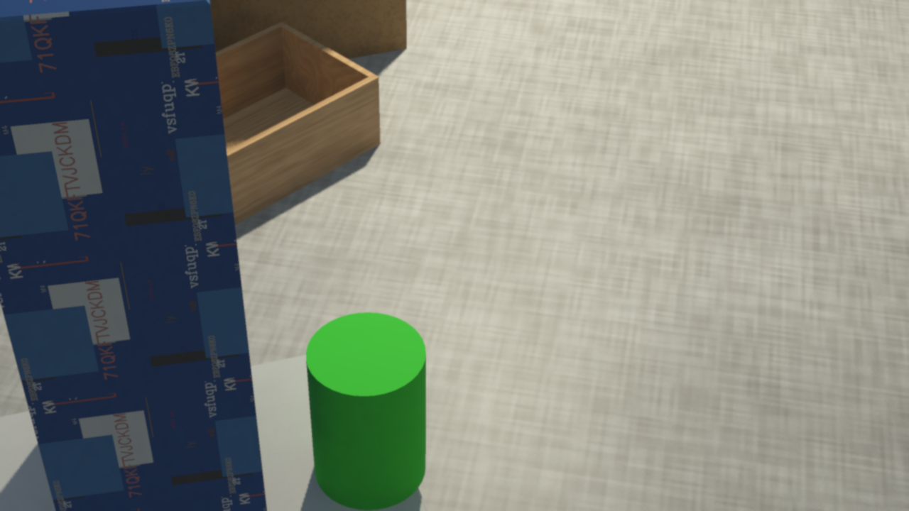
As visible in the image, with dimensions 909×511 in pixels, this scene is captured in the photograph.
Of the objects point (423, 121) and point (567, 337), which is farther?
point (423, 121)

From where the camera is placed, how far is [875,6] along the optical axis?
910mm

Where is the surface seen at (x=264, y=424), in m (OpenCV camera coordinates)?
(-0.067, 0.060, 0.488)

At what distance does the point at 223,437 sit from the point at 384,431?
0.166ft

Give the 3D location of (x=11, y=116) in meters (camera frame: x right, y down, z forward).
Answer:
(-0.108, -0.034, 0.336)

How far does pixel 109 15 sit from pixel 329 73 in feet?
1.502

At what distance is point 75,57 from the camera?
12.98 inches

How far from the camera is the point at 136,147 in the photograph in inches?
13.74

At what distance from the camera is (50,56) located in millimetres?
328

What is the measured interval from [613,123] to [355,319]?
38.5cm

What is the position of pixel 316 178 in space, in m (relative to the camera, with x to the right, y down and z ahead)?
(-0.076, -0.042, 0.755)

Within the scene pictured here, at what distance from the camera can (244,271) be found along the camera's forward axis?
2.283 feet

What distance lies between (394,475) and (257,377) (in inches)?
3.16

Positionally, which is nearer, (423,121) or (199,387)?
(199,387)

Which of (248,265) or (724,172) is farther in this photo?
(724,172)

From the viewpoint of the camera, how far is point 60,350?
0.387 metres

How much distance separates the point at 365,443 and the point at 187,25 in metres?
0.161

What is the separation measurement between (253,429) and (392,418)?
4.4cm

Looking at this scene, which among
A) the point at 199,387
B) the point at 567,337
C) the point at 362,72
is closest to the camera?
the point at 199,387

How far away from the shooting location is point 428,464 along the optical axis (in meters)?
0.600

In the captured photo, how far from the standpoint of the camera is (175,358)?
39.8 cm

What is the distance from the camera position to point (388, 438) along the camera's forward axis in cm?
43.8

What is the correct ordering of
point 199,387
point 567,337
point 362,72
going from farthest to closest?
point 362,72 > point 567,337 > point 199,387
